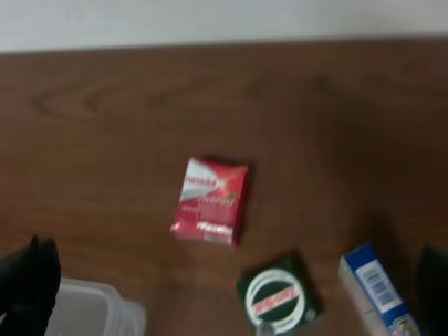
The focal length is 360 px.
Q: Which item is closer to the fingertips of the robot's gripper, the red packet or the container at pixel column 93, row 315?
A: red packet
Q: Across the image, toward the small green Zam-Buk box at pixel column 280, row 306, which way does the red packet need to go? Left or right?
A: right
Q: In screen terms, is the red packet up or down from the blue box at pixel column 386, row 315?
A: up
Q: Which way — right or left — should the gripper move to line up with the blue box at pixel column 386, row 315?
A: right
